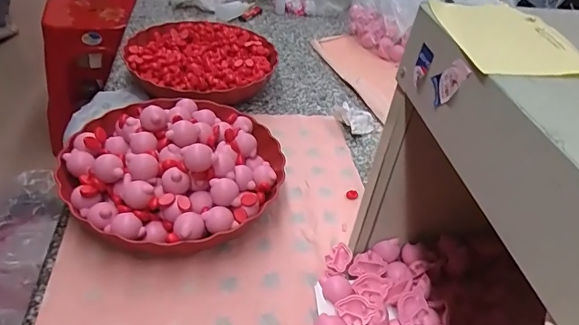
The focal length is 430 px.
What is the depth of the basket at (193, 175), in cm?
49.6
